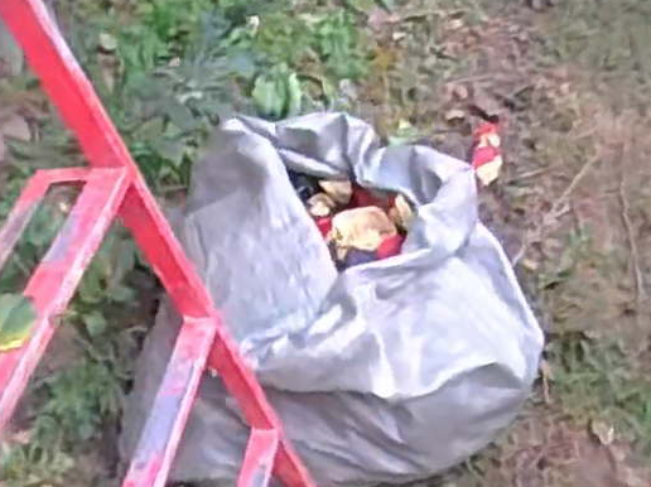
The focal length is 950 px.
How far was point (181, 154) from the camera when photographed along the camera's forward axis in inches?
86.15

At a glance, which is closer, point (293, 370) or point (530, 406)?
point (293, 370)

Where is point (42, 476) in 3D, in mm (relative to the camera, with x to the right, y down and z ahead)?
(-454, 373, 1529)

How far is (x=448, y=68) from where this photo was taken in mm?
2711

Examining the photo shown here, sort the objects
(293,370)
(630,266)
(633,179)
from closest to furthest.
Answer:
(293,370) < (630,266) < (633,179)

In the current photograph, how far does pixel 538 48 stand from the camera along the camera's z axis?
9.198 ft

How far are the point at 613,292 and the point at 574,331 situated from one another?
0.183m

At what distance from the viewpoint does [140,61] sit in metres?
2.392

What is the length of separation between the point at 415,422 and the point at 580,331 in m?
0.572

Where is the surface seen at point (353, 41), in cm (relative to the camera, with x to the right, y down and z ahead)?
(8.1, -57.9, 270.9)

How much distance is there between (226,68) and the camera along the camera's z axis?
2.500 metres

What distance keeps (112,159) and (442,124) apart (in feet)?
5.148

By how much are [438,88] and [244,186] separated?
114.2 centimetres

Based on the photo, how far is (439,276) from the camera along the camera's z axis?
1.624 metres

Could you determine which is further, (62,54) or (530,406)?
(530,406)

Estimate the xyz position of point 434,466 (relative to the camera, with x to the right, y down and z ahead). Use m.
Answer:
(0.175, 0.357, 1.552)

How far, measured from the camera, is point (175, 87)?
7.692ft

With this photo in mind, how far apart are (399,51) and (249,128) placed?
3.516 feet

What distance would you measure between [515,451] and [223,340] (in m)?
0.670

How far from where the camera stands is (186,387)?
116.1cm

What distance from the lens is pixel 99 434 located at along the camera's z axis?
1596mm

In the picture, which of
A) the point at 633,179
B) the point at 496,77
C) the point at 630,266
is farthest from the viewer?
the point at 496,77

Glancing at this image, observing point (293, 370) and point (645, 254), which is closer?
point (293, 370)
